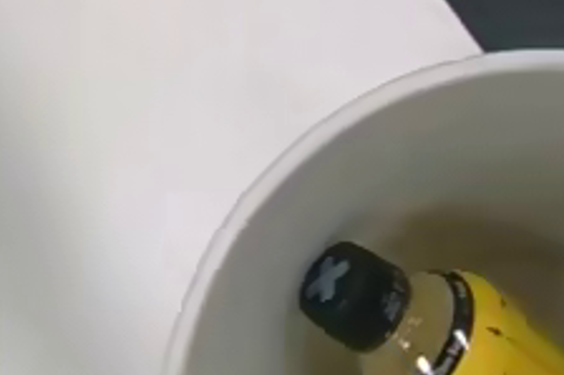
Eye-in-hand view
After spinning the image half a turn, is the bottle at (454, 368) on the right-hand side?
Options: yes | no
no

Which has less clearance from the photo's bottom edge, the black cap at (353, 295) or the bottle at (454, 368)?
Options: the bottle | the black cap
the bottle

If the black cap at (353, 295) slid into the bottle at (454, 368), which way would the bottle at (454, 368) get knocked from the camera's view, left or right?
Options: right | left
right

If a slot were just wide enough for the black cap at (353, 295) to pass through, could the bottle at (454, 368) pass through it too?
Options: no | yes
no

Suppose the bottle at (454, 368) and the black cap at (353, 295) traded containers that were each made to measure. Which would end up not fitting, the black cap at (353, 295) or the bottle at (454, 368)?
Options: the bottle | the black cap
the bottle

